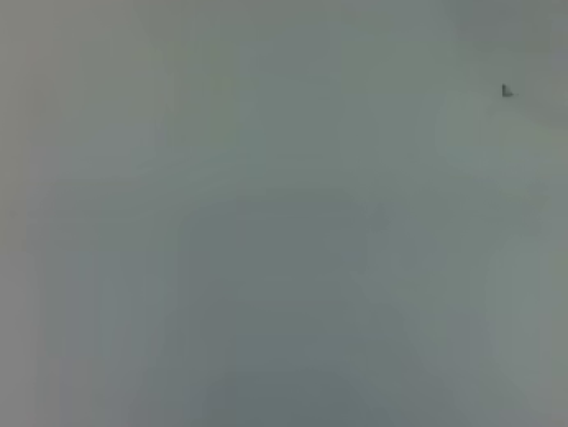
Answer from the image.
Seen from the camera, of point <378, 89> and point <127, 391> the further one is point <378, 89>.
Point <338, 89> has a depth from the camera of 44 centimeters.
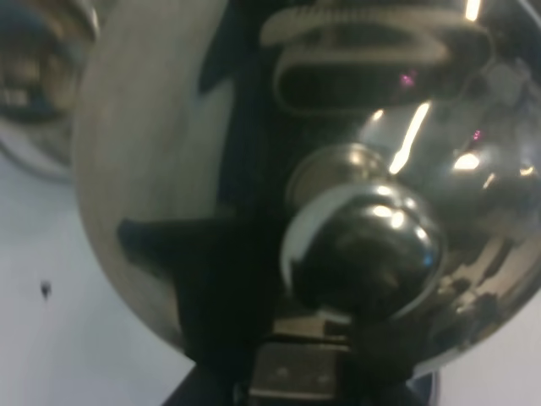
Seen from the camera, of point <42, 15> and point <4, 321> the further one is point <4, 321>.
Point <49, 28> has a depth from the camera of 21 centimeters.
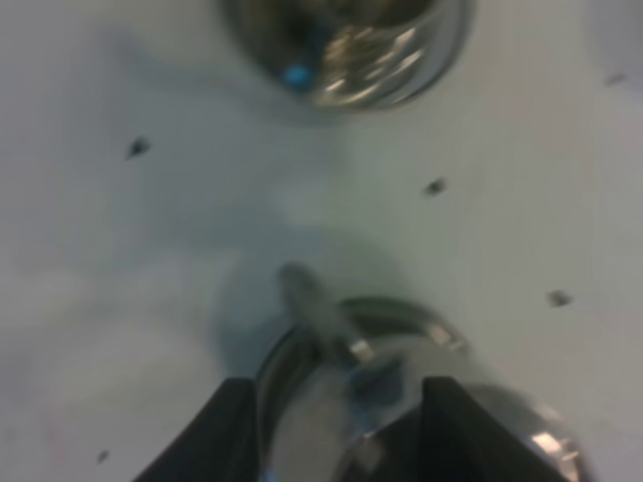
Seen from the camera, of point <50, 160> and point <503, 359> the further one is point <503, 359>.
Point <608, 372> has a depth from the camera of 27 centimeters.
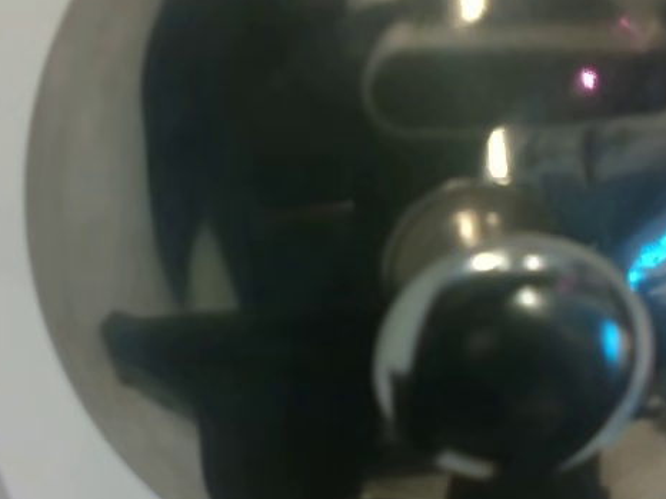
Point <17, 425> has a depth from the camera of 34 centimeters.
